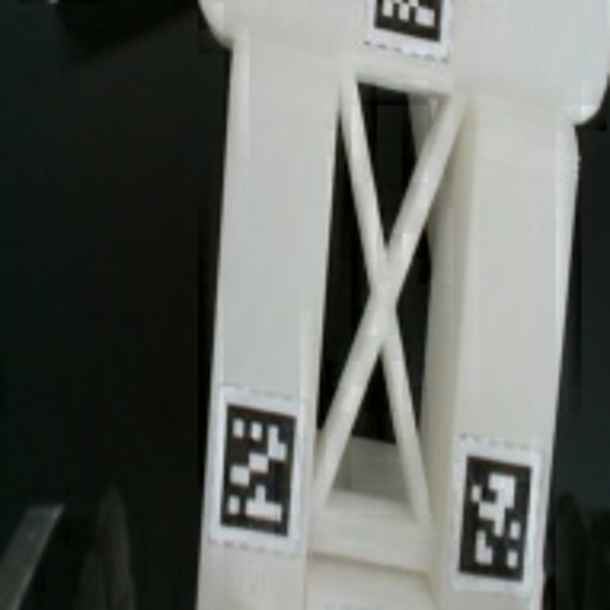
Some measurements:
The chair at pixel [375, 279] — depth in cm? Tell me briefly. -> Somewhere near 15.4 cm.
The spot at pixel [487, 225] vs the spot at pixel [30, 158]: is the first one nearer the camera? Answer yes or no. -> yes
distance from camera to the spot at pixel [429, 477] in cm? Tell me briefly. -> It's about 16.2 cm away.
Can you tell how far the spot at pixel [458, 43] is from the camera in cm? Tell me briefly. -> The spot at pixel [458, 43] sits about 14.5 cm away.
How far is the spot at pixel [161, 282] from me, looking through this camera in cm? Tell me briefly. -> It's 23.6 cm away.
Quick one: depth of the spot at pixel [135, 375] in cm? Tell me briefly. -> Around 23.9 cm.
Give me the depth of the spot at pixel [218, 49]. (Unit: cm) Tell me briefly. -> Around 23.0 cm.
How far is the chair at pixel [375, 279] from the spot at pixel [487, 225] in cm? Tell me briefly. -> About 3.3 cm, straight-line.
